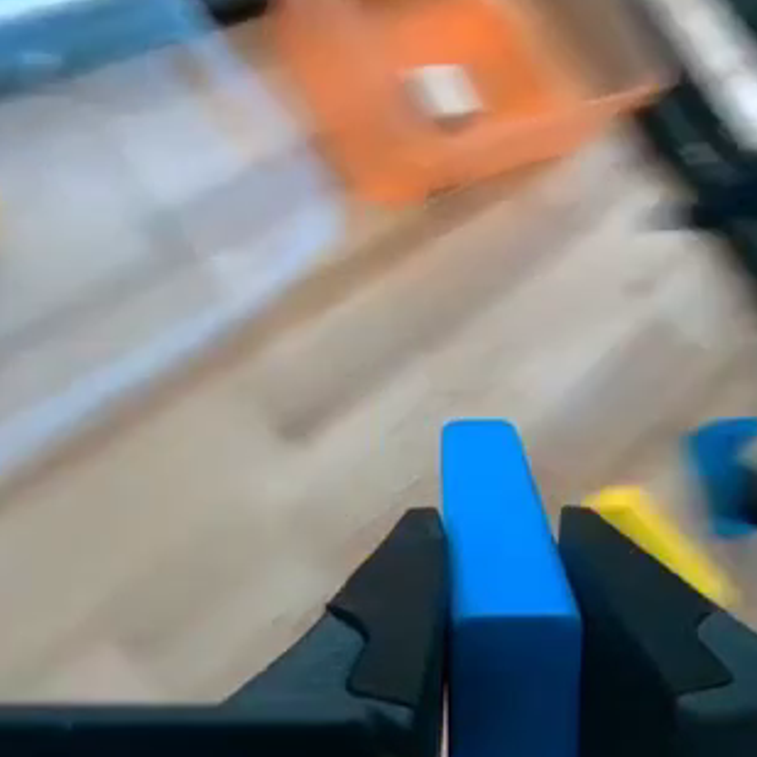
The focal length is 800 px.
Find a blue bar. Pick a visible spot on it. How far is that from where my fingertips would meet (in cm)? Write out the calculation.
Where the fingertips would meet: pixel (502, 552), depth ~ 11.0 cm
Blue bar: pixel (496, 542), depth ~ 9.3 cm
Forward = object depth - fingertip depth = 9.3 - 11.0 = -1.7 cm
Right of the fingertips ~ -0.2 cm
Down from the fingertips ~ -0.4 cm
Total distance = sqrt(forward**2 + right**2 + down**2) = sqrt((-1.7)**2 + (-0.2)**2 + (-0.4)**2) = 1.8 cm
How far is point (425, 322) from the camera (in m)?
0.382
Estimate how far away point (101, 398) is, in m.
0.296
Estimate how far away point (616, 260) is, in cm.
46.4
